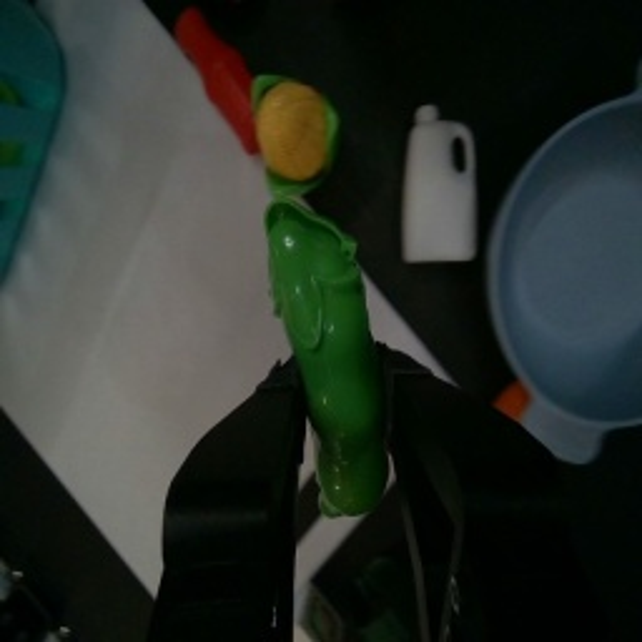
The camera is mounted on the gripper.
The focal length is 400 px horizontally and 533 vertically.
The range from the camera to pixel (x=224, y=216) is 26.1 centimeters.
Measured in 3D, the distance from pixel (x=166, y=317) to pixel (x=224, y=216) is 7.1 centimeters.
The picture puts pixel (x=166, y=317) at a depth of 28.1 centimeters.
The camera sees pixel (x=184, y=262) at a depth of 27.3 centimeters.
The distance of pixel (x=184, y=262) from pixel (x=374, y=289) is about 13.2 centimeters.
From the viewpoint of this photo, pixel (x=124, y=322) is 29.0 centimeters away.
